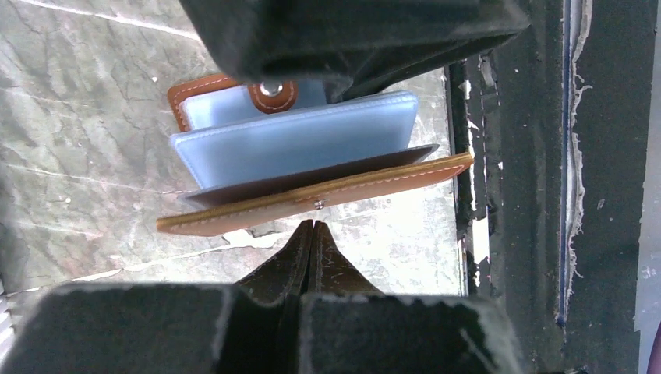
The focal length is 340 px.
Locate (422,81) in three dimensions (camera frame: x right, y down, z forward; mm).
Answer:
(50, -58, 182)

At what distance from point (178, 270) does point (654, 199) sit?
0.994 feet

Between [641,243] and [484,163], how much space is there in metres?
0.135

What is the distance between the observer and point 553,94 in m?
0.193

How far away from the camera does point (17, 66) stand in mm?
151

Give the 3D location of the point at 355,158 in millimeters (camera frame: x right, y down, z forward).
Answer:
(10, -12, 133)

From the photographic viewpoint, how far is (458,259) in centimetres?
21.4

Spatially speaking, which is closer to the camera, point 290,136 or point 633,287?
point 290,136

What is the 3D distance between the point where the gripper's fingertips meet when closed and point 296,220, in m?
0.042

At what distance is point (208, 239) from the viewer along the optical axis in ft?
0.605

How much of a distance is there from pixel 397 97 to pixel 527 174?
132 millimetres

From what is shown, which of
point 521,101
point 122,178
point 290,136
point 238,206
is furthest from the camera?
point 521,101

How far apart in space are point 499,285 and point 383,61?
182 millimetres

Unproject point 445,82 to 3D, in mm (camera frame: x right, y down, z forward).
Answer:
(64, -59, 184)

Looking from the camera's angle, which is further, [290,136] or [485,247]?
[485,247]

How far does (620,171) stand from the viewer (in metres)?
0.210

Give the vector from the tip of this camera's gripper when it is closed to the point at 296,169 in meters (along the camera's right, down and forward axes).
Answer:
(-0.007, -0.025, -0.013)

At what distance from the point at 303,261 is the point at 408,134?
0.205 feet

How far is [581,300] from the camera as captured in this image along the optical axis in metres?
0.231

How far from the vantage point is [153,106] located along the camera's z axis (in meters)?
0.164

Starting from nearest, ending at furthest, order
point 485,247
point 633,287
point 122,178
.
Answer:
1. point 122,178
2. point 485,247
3. point 633,287

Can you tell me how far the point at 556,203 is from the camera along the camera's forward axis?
0.693ft

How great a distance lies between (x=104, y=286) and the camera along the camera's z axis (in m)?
0.034

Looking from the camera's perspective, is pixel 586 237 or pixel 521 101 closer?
pixel 521 101

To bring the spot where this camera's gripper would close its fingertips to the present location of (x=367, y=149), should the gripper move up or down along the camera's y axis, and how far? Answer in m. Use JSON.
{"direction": "up", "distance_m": 0.033}

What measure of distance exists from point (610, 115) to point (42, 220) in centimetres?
32.1

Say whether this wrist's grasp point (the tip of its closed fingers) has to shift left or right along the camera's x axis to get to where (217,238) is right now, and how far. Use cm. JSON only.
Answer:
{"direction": "left", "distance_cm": 5.6}
